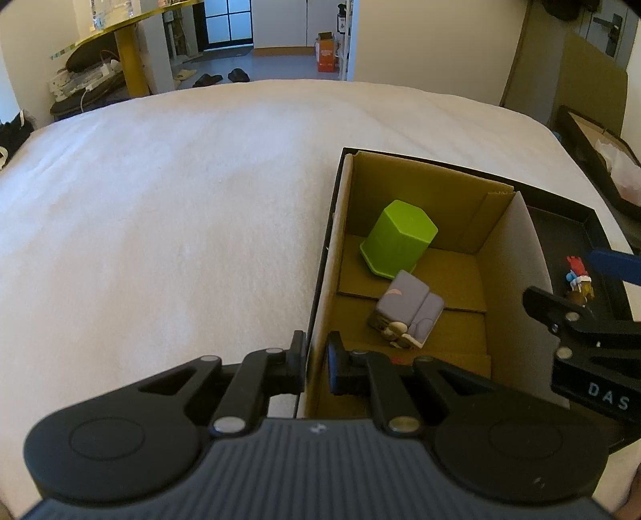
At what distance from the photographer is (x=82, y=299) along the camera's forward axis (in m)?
0.25

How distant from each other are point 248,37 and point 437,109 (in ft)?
9.17

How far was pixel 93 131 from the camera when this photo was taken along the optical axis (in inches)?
19.33

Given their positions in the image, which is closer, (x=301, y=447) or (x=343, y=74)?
(x=301, y=447)

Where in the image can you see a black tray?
[593,224]

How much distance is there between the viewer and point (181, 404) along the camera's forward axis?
6.3 cm

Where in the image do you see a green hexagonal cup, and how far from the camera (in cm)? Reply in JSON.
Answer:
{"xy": [397, 240], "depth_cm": 22.2}

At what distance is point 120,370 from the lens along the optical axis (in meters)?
0.21

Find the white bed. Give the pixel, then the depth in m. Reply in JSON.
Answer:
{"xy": [160, 208], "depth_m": 0.326}

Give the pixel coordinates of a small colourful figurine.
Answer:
(579,282)

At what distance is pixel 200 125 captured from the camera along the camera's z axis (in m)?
0.46

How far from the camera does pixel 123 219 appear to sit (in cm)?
31.6

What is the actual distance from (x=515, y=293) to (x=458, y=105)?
542 millimetres

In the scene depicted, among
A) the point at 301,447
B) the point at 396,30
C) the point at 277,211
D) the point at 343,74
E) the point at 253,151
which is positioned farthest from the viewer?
the point at 343,74

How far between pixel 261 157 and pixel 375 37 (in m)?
1.28

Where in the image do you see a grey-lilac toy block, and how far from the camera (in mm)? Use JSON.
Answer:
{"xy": [409, 312], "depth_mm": 198}

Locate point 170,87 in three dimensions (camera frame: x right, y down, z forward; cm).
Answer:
(-89.6, -110.2, 142.9)

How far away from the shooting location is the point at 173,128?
45.6 cm

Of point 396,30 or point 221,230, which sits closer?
point 221,230

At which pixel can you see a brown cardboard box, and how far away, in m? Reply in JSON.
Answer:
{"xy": [517, 256], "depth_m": 0.199}

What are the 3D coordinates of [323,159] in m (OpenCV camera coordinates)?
(0.009, -0.146, 0.385)

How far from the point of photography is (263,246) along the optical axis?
0.958 feet

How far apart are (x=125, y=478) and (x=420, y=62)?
5.619 feet
